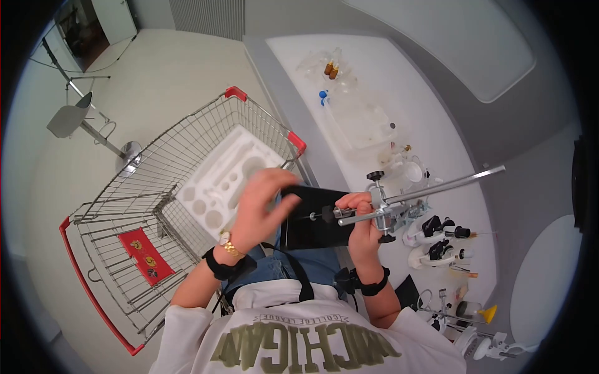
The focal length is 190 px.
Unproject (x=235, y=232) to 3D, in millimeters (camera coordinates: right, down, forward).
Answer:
(-98, 79, 300)

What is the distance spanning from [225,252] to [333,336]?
8.56 inches

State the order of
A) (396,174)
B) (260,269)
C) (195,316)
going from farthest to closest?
(396,174) > (260,269) > (195,316)

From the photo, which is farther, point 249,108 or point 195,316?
point 249,108

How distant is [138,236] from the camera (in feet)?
2.049

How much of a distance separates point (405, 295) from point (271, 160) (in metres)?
0.847

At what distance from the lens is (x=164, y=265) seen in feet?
2.128

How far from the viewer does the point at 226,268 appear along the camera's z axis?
0.985 ft

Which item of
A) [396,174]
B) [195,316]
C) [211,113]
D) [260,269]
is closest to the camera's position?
[195,316]

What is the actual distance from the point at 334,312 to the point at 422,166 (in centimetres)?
64.5

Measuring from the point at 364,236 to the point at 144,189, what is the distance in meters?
0.901

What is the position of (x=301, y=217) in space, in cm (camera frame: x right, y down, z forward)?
(1.5, 7.3, 42.0)

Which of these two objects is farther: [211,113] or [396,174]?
[211,113]

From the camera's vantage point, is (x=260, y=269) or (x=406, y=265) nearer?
(x=260, y=269)

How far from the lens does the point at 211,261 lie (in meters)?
0.299

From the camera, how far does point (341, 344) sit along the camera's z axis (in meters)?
0.169

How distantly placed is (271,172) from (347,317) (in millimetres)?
255

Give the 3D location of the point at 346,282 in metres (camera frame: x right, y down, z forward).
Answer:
(0.103, 0.195, 0.338)

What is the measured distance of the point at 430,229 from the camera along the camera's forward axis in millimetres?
592

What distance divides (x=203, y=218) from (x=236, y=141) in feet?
1.209

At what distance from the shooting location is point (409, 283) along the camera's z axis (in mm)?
635

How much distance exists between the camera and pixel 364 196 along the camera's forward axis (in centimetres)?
25.5

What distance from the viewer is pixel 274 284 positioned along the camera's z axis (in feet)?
1.199
